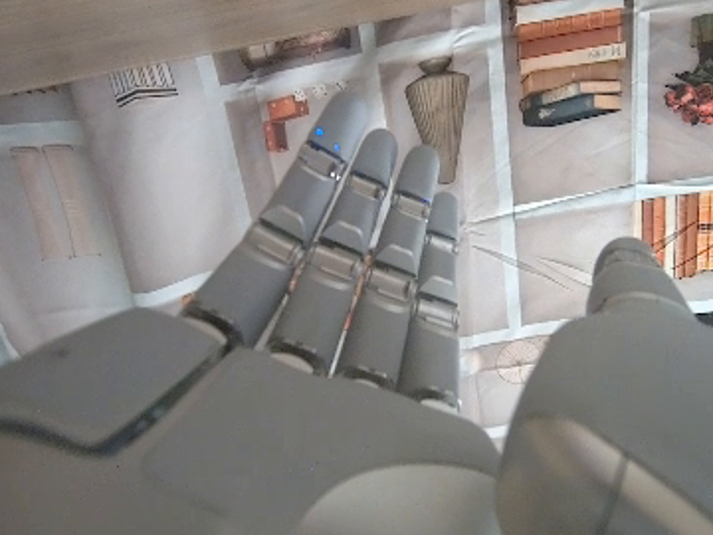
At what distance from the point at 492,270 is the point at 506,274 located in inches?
0.77

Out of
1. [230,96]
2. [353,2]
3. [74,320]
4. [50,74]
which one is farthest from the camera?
[74,320]

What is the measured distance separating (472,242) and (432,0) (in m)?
0.26

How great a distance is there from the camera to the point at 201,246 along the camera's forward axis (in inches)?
23.73

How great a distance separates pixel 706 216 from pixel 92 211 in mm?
778

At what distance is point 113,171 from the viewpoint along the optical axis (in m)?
0.57

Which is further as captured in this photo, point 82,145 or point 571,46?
point 82,145

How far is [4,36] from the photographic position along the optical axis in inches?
15.03

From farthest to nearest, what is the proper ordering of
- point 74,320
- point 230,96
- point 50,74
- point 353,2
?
point 74,320, point 230,96, point 50,74, point 353,2

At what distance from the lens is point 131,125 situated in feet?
1.81

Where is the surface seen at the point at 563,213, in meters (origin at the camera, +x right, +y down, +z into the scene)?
(0.268, -0.065, 0.537)

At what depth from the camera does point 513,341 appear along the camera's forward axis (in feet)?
1.92

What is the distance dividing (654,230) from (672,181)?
0.06 metres

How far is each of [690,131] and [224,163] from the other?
1.894 ft

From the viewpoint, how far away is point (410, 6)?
0.47 metres

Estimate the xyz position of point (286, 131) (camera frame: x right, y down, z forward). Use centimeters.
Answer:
(-8.1, -15.2, 55.6)

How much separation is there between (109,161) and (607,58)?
599 millimetres

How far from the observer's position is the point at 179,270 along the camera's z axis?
61.0 centimetres

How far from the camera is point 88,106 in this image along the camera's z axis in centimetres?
55.0

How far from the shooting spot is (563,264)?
0.55 meters

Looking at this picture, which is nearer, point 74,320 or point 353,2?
point 353,2

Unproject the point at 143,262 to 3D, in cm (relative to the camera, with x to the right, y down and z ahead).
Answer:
(-26.4, -0.5, 60.3)
